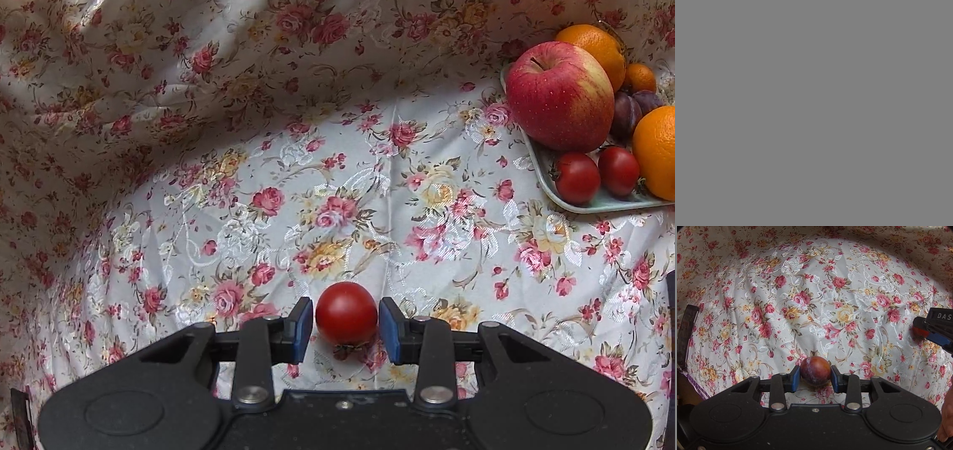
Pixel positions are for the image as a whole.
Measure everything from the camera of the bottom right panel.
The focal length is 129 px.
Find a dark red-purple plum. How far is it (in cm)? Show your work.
Position in the image: (815, 371)
Edge pixels: (815, 356), (815, 385)
Size in pixels = 385 − 356 = 29 px
True size ≈ 3.2 cm
Distance = focal length × true size / size in pixels = 129 × 3.2 / 29 = 14.2 cm
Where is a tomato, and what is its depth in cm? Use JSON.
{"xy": [918, 332], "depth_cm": 16.1}
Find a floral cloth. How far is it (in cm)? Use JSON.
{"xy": [815, 303], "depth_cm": 19.2}
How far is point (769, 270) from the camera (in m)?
0.22
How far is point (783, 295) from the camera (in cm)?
19.7
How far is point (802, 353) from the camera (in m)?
0.18
